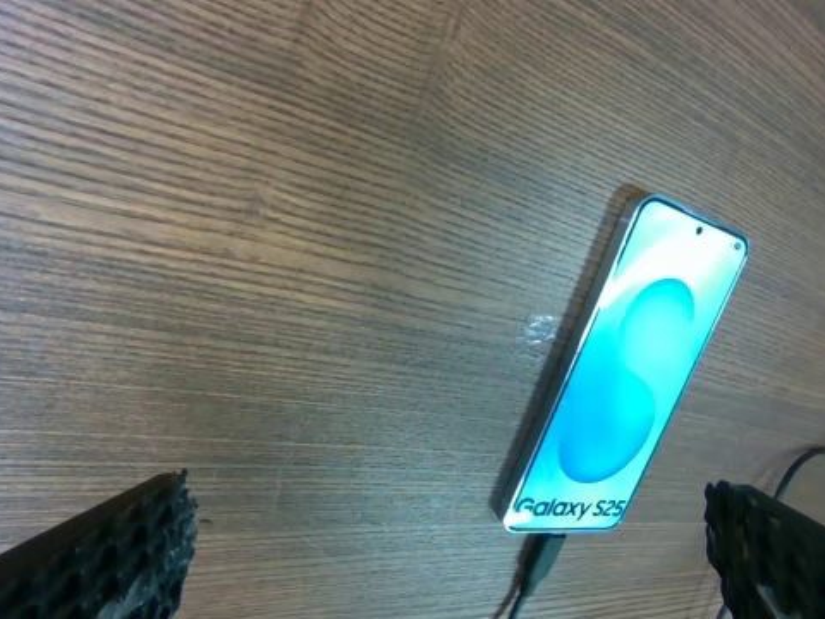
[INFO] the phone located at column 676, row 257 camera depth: 217 millimetres
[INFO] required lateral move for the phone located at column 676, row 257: right
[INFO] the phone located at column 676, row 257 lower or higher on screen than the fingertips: higher
